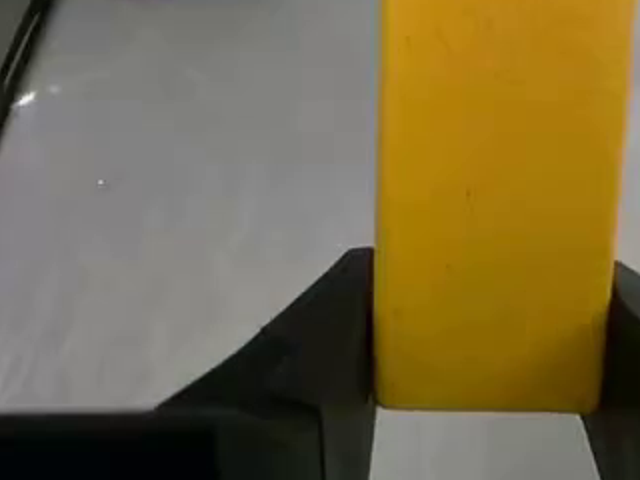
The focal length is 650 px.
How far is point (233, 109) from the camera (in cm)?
29.7
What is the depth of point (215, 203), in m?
0.274
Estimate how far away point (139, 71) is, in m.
0.342
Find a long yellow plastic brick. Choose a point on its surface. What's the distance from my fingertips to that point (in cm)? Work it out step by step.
Where the fingertips would meet: pixel (461, 281), depth ~ 10.9 cm
Long yellow plastic brick: pixel (505, 163), depth ~ 7.6 cm
Forward = object depth - fingertip depth = 7.6 - 10.9 = -3.3 cm
Right of the fingertips ~ 0.2 cm
Down from the fingertips ~ -1.9 cm
Total distance = sqrt(forward**2 + right**2 + down**2) = sqrt((-3.3)**2 + 0.2**2 + (-1.9)**2) = 3.8 cm
